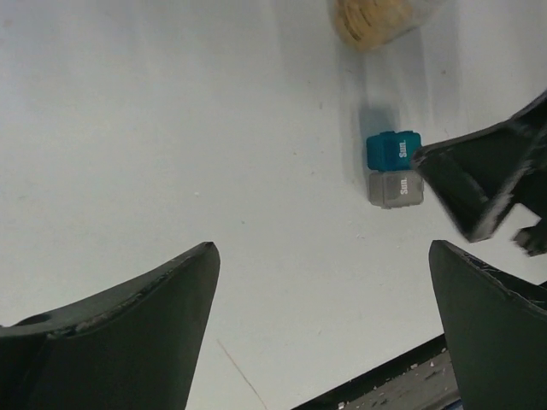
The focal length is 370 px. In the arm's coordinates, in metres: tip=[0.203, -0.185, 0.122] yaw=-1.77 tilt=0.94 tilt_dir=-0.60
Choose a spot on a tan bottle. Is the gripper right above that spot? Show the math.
Tan bottle: pixel (373, 21)
Going straight down, the gripper lands at: (245, 229)
Gap right in the picture ≈ 0.075 m
Gap up in the picture ≈ 0.139 m
Picture right, in the arm's axes = (cos(yaw), sin(yaw)) = (cos(-1.77), sin(-1.77)) = (-0.198, -0.980)
Picture up, in the arm's axes = (-sin(yaw), cos(yaw)) = (0.980, -0.198)
Move = gap right × picture right + gap up × picture up = 0.075 × (-0.198, -0.980) + 0.139 × (0.980, -0.198) = (0.121, -0.101) m
New position = tip + move = (0.203, -0.185) + (0.121, -0.101) = (0.324, -0.286) m
Distance to move = √(0.121² + (-0.101)²) = 0.158 m
Lined up (within 0.02 m)? 0.158 ≥ 0.02, so no
